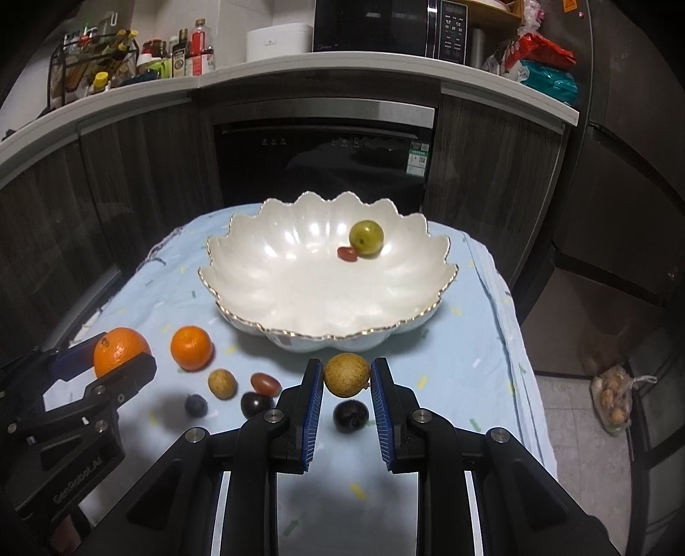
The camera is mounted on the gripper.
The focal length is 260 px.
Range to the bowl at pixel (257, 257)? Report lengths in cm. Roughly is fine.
roughly 34 cm
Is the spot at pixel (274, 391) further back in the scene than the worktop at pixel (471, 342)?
no
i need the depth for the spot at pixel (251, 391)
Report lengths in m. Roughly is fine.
roughly 0.22 m
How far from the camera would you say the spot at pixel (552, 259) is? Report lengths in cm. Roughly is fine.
roughly 50 cm
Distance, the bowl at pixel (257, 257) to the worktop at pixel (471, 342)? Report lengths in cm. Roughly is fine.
roughly 29 cm
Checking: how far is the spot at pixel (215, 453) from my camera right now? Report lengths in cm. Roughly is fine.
roughly 6 cm
